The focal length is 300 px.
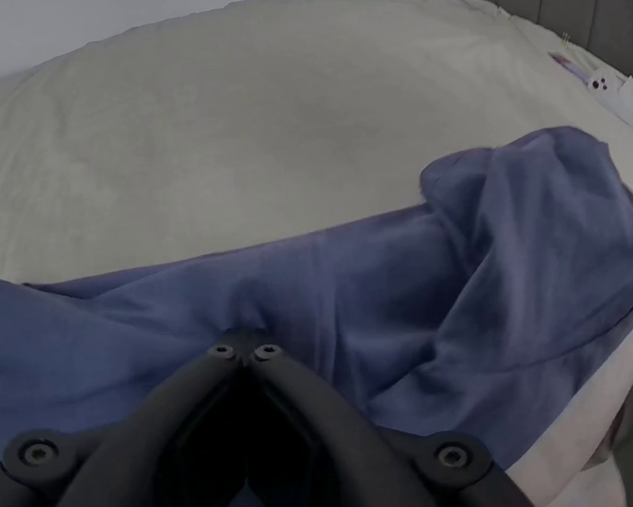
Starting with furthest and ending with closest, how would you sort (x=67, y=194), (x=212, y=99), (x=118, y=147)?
(x=212, y=99)
(x=118, y=147)
(x=67, y=194)

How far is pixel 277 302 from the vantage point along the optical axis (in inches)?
4.91

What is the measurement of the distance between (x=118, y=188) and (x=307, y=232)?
5.44 inches

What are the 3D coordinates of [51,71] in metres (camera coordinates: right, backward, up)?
(-0.562, -0.387, 0.381)

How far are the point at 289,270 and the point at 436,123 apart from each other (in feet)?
0.677

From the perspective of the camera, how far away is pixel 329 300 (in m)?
0.129

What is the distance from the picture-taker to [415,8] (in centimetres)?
54.4

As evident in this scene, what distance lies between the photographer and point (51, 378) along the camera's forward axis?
9.2 cm

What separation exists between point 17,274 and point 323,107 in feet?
0.910

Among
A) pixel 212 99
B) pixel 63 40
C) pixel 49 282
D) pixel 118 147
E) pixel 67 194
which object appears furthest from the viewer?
pixel 63 40

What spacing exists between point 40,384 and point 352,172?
21.8 cm

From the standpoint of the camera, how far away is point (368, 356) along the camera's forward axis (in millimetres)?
122

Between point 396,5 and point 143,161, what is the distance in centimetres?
72.6

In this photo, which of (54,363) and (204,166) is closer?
(54,363)

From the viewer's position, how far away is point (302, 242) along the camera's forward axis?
0.142 meters

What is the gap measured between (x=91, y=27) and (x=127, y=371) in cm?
110.3

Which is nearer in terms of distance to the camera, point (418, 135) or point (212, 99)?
point (418, 135)

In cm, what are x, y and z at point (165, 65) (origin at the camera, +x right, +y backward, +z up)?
(-19.9, -31.9, 25.5)

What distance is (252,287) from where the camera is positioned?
4.87 inches

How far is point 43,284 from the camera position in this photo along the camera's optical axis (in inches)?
4.87

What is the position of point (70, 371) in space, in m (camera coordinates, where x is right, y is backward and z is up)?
(-0.101, -0.095, -0.058)

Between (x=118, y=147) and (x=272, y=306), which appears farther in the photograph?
(x=118, y=147)

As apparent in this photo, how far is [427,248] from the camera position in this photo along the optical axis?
144mm
